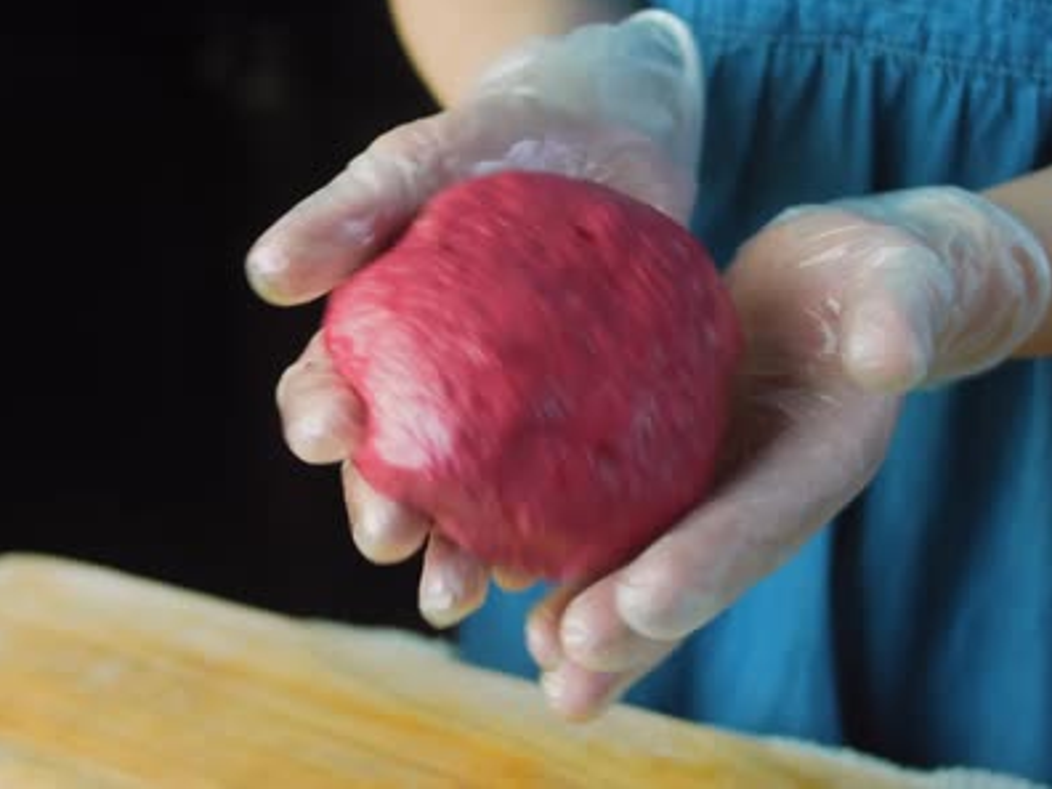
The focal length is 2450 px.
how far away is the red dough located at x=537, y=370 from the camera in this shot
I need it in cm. about 68.1 cm
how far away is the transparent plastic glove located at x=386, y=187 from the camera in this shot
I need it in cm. about 73.3 cm
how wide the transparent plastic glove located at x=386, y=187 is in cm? about 10.5 cm
